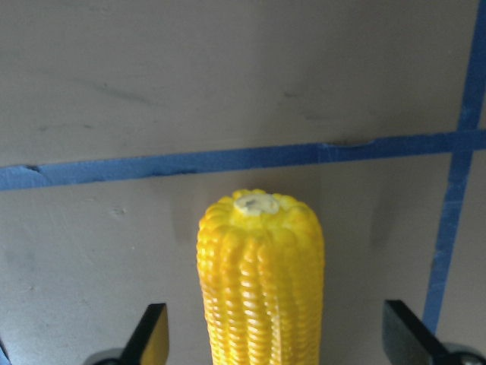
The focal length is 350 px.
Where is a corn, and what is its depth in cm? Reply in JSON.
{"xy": [260, 241], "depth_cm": 12.5}
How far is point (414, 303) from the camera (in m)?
0.195
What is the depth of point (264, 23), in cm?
13.3
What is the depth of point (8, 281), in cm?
17.2
